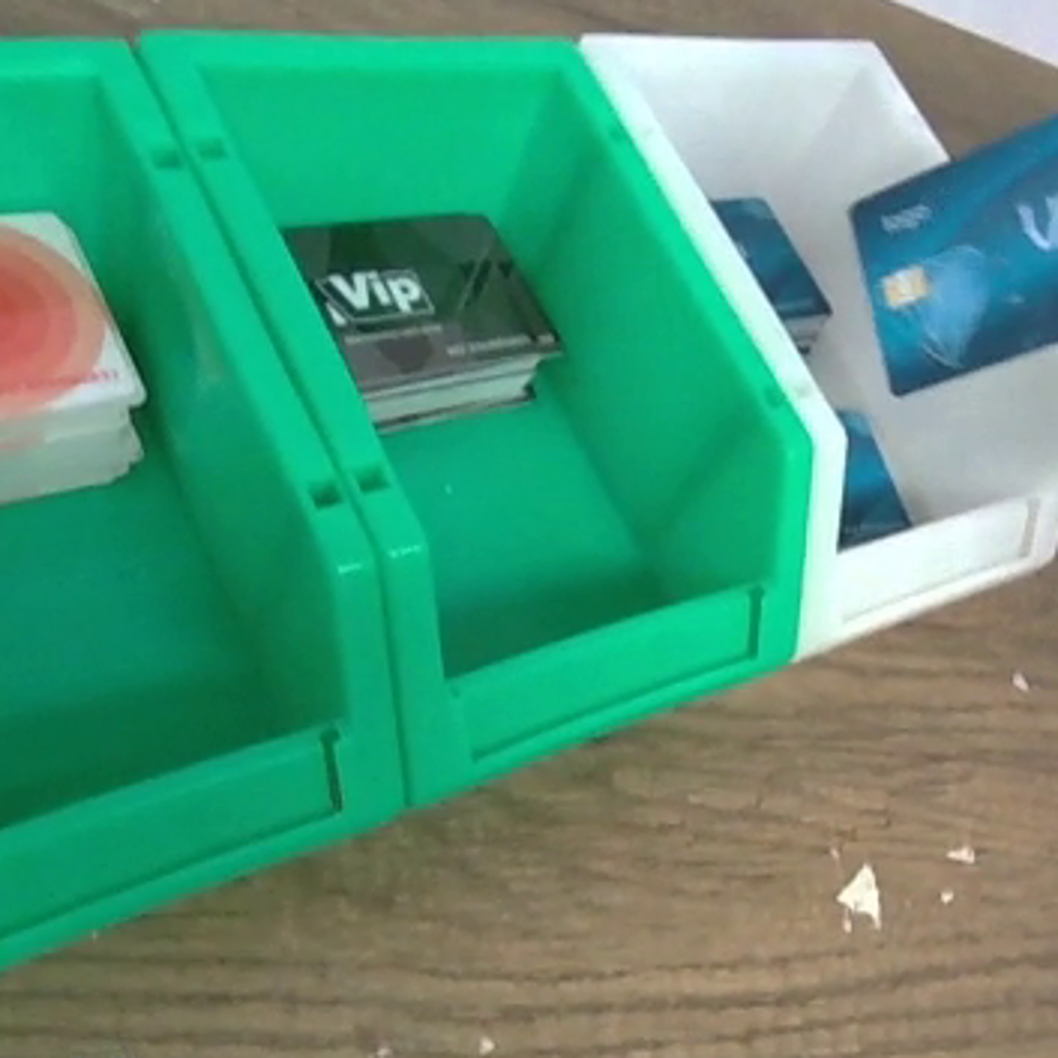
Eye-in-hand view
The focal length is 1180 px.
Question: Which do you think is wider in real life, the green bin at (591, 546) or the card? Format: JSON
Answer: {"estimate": "green bin"}

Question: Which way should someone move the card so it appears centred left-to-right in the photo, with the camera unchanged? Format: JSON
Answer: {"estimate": "left"}

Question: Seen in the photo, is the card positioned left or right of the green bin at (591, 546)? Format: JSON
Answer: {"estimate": "right"}

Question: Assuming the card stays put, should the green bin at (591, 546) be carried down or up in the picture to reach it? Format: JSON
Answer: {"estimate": "up"}

